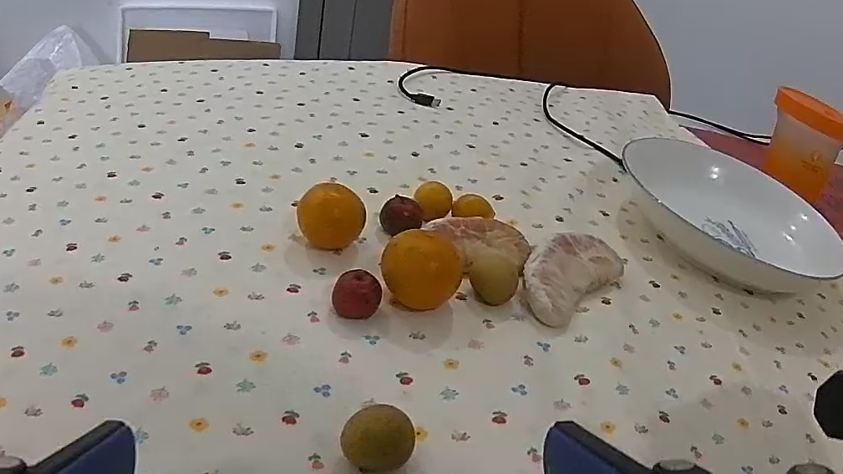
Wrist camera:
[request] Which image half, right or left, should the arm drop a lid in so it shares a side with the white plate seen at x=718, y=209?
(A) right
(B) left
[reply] (A) right
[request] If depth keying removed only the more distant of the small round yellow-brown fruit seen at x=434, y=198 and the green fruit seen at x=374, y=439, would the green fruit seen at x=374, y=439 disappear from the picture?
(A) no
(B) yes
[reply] (A) no
